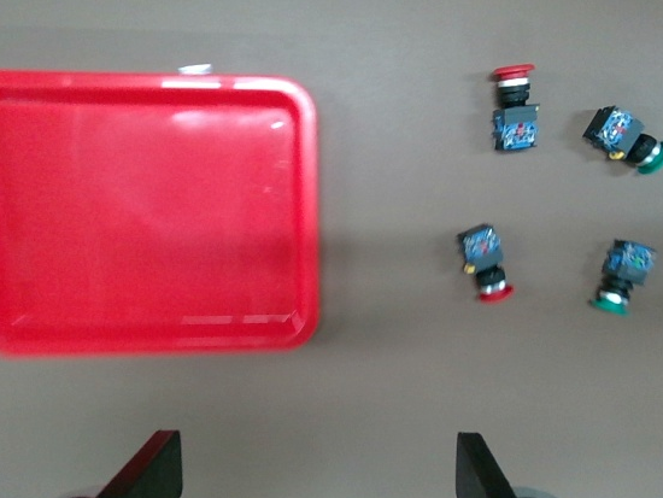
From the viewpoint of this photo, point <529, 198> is 485 millimetres away.
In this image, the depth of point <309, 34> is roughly 445 millimetres.
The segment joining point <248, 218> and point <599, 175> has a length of 370 millimetres.
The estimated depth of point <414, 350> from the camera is 512 millimetres.
